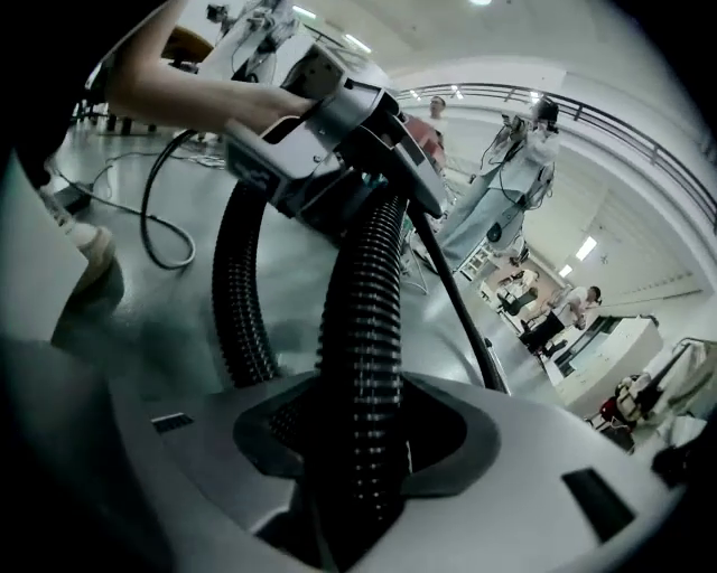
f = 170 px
The distance from the camera to point (431, 271) is 1.001 m.
Depth-wise, point (267, 322) exceeds point (214, 363) by 0.069 m.
In terms of distance to the camera, between point (455, 228) and point (439, 157) the larger belongs to point (455, 228).
Point (439, 157) and point (450, 245) sit about 0.741 m from each other.
The distance from the camera to point (450, 245) is 1.026 m.
Point (304, 256) is at a depth of 0.356 m.
The real-world distance between point (267, 322) and point (304, 256) is approximately 0.196 m.
